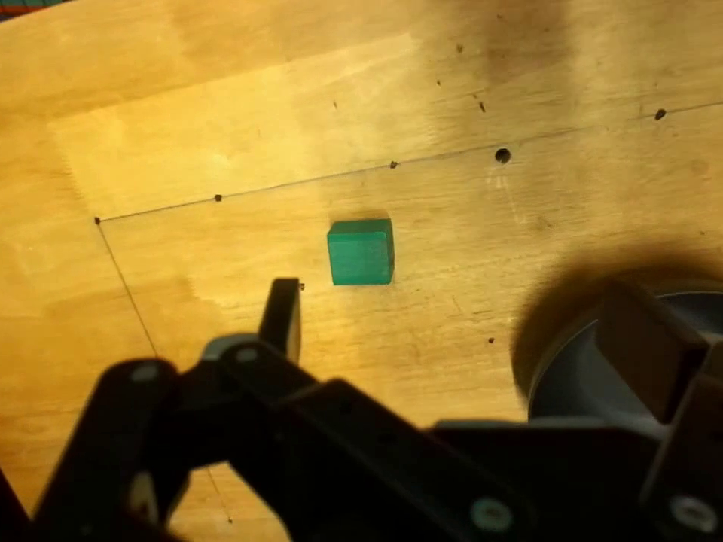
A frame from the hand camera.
Q1. Depth of pixel <703, 71> from the viewer? Reply in plain English.
A1. Somewhere near 35.0 cm.

Q2. Along the viewing direction, how far away is pixel <686, 342>? Reply in plain English.
A2. It's about 12.7 cm away.

Q3. Need depth of pixel <43, 136> from the camera. Reply in plain English.
A3. Pixel <43, 136> sits about 44.7 cm away.

Q4. Not the pixel distance, the real one: how far is pixel <324, 161> from pixel <713, 68>? Reply in plain English.
A4. Close to 25.9 cm.

Q5. By how much does the camera's distance to pixel <23, 484> exceed its distance to pixel <713, 68>? Reply in plain English.
A5. That's about 25.2 cm.

